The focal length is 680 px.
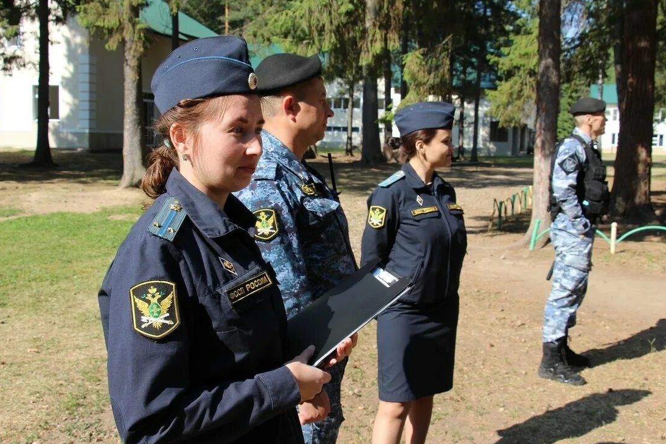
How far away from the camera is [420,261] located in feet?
12.0

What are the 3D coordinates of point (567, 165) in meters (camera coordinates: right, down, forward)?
(1.86, -0.45, 5.37)

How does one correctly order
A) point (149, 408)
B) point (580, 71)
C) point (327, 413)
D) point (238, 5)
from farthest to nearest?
point (238, 5)
point (580, 71)
point (327, 413)
point (149, 408)

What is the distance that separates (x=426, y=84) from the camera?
43.7 feet

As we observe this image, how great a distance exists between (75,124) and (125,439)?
1206 inches

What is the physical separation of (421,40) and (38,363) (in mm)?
12193

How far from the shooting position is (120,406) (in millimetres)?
1469

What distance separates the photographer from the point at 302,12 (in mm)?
14052

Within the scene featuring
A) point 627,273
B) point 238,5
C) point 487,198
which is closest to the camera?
point 627,273

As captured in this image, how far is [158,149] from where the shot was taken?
185 cm

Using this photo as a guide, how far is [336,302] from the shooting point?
80.5 inches

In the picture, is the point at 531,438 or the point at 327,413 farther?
the point at 531,438

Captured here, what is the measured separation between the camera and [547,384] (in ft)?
17.7

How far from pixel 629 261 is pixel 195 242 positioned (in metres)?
9.54

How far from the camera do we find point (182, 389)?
1.48m

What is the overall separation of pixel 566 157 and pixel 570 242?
0.68 metres

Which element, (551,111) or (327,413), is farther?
(551,111)

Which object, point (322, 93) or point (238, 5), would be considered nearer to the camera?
point (322, 93)

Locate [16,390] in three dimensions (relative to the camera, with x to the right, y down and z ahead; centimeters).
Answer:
(-230, 122, 492)

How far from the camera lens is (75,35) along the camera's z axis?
96.0 feet

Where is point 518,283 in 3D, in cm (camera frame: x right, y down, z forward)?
(241, 80, 880)

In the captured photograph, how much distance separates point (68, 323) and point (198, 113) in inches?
221

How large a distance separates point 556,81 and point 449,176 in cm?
1702
